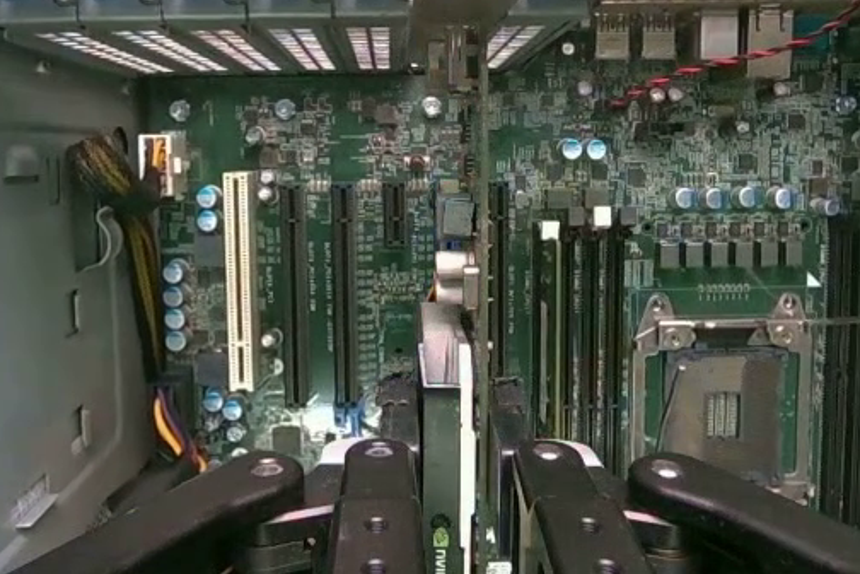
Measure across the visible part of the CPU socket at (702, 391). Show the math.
Real size ≈ 7.7 cm
Endpoints: (631, 389), (810, 396)
Size in pixels = √((810 - 631)² + (396 - 389)²) = 179 px
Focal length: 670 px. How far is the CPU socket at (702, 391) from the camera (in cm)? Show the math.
Distance from the camera = focal length × real size / size in pixels = 670 × 7.7 / 179 = 28.8 cm
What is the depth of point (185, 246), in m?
0.270
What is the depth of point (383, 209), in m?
0.268
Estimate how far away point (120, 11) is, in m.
0.159
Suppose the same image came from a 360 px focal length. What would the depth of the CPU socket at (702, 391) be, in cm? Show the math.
Distance from the camera = focal length × real size / size in pixels = 360 × 7.7 / 179 = 15.5 cm
